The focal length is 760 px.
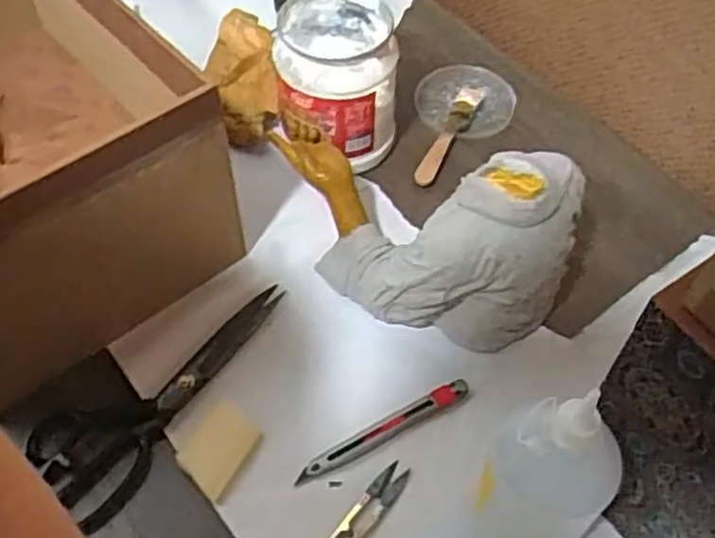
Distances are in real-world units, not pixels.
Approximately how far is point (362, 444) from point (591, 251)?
0.288 metres

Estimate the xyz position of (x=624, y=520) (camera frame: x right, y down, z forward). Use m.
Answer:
(0.187, 0.175, 0.529)

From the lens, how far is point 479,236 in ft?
1.794

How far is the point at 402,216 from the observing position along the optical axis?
0.703 m

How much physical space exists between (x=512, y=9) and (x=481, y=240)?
1.336ft

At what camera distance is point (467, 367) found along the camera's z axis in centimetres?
62.0

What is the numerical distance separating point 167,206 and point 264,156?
7.80 inches

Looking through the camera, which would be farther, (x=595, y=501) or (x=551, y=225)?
(x=551, y=225)

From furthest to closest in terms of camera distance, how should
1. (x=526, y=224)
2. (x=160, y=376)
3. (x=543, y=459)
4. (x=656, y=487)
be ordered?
(x=160, y=376) → (x=526, y=224) → (x=656, y=487) → (x=543, y=459)

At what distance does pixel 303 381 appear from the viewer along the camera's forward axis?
0.610 metres

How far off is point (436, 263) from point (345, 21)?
0.893 feet

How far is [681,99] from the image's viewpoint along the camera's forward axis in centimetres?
72.3

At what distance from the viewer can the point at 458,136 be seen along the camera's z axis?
761mm

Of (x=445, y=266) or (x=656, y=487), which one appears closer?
(x=656, y=487)

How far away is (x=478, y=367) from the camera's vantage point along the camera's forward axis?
623 mm

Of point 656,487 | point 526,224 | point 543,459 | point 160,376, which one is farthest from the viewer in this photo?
point 160,376

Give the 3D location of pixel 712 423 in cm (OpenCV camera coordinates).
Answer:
(18.9, 8.2, 40.2)

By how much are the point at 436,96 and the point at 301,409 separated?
14.58 inches

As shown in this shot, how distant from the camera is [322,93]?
64.7 centimetres

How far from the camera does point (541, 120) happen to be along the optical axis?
78.1 centimetres

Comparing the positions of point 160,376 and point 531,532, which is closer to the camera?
point 531,532

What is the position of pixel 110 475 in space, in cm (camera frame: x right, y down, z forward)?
(-18.4, 15.3, 56.4)

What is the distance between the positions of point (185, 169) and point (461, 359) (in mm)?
267
